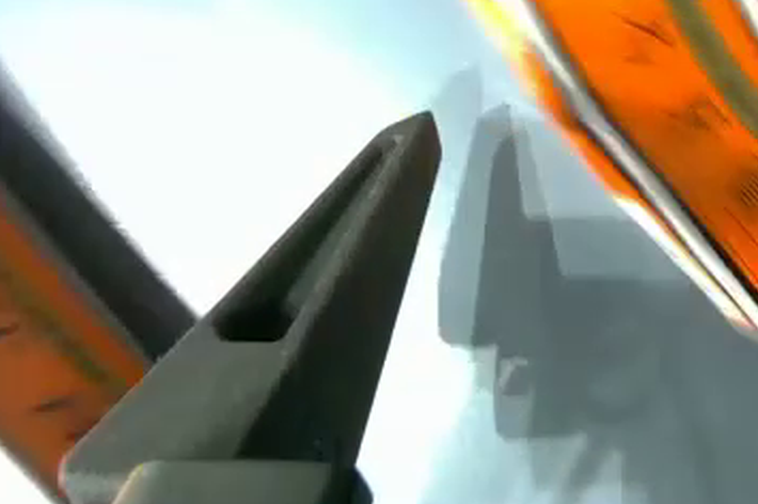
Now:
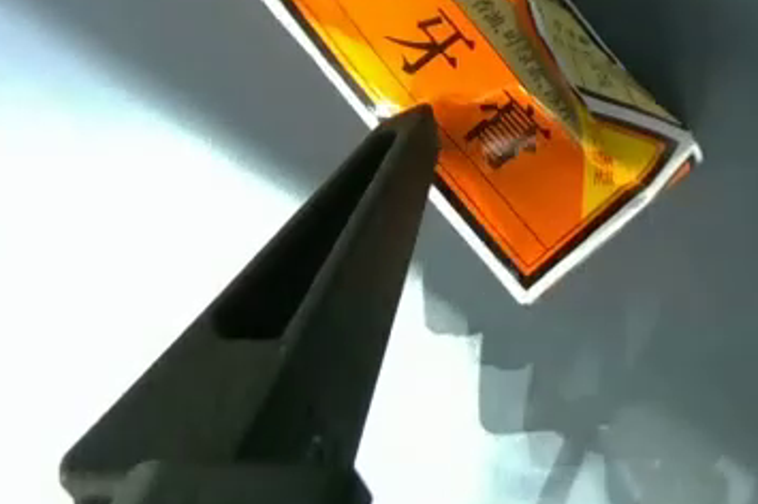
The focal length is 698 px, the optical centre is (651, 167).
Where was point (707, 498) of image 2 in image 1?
out of view
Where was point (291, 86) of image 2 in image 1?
hidden
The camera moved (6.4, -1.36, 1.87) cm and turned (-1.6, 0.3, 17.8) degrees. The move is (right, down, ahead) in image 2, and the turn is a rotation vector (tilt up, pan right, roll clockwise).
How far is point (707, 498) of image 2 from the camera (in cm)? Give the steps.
Match in image 1: out of view, so can't triangulate
Estimated depth ≈ 18.2 cm
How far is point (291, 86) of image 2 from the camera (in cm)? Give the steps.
Match in image 1: hidden, so can't triangulate
Estimated depth ≈ 17.6 cm
